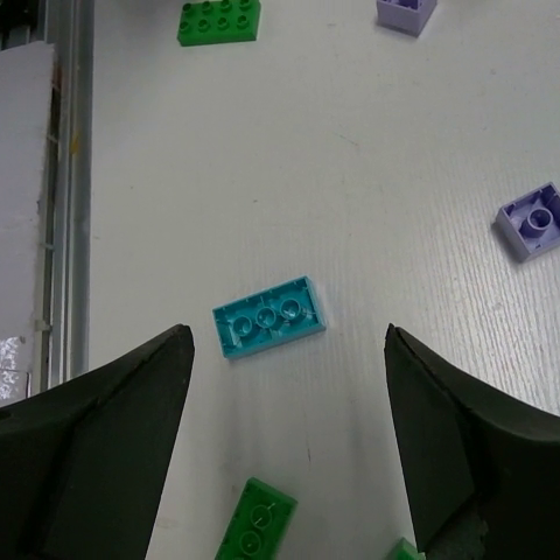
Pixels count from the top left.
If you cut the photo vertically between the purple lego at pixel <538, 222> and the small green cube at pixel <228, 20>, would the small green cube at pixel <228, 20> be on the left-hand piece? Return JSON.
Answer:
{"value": "yes"}
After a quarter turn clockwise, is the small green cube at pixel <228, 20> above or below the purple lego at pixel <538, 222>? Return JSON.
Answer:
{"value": "above"}
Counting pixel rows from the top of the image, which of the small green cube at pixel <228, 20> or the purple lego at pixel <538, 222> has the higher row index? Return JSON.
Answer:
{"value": "the purple lego"}
